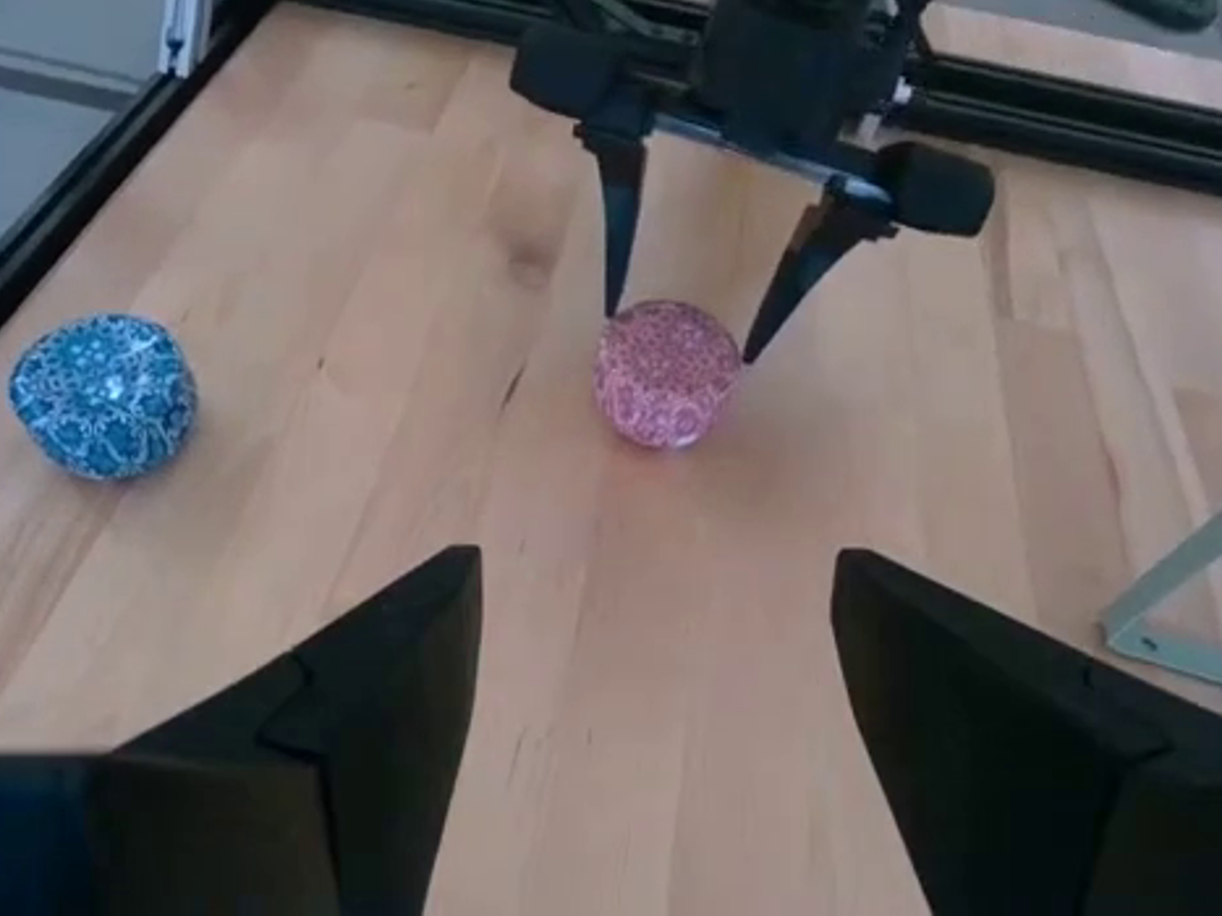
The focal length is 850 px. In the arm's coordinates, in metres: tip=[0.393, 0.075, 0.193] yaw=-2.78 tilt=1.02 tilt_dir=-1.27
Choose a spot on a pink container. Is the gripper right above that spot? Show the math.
Pink container: at (665, 370)
Going straight down, the gripper lands at: (557, 889)
Error right in the image: about 0.038 m
Error up in the image: about 0.191 m
Image right, in the arm's axes = (cos(yaw), sin(yaw)) = (cos(-2.78), sin(-2.78)) = (-0.935, -0.354)
Image up, in the arm's axes = (-sin(yaw), cos(yaw)) = (0.354, -0.935)
Move = error right * image right + error up * image up = 0.038 * (-0.935, -0.354) + 0.191 * (0.354, -0.935) = (0.032, -0.192) m
New position = tip + move = (0.393, 0.075) + (0.032, -0.192) = (0.425, -0.117) m
Length of the move = sqrt(0.032^2 + (-0.192)^2) = 0.195 m
Lined up (within 0.02 m)? 0.195 >= 0.02, so no
